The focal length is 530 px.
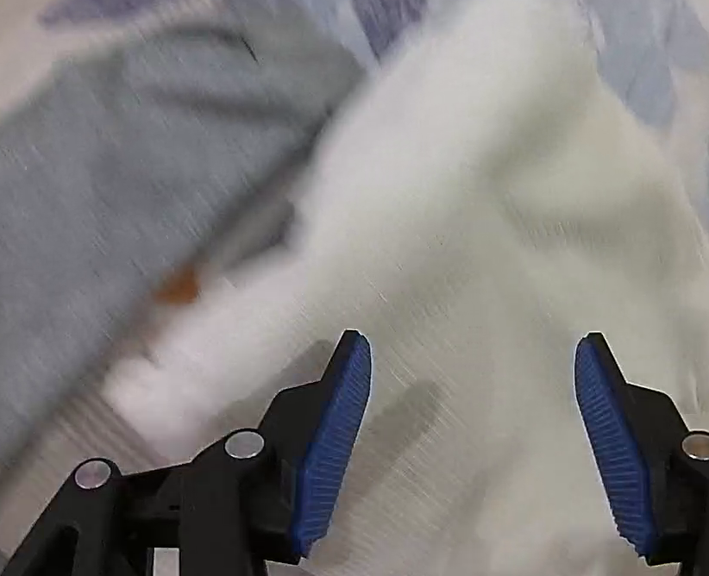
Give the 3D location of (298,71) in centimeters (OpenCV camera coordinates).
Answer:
(-4.0, -13.3, 31.3)

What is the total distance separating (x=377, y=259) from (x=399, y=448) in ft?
0.22

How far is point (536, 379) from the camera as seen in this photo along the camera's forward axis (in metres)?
0.20

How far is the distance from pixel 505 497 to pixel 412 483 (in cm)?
4.3

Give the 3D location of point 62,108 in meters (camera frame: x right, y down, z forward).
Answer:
(-0.178, -0.095, 0.266)

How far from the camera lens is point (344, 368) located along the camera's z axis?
113mm

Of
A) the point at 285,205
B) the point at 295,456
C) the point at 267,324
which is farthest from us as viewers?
the point at 285,205

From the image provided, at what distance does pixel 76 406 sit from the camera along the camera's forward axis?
252 millimetres

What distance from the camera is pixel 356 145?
174mm

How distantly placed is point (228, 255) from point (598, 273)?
191 millimetres

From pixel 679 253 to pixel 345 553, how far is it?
0.21 meters

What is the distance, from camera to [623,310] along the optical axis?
0.22 m

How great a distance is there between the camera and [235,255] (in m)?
0.29

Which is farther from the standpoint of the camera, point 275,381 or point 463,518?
point 463,518

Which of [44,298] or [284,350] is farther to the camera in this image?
[44,298]

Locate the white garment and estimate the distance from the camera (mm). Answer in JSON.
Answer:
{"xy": [523, 261], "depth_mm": 194}

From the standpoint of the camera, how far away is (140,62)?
0.28m

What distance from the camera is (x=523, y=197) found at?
7.50 inches
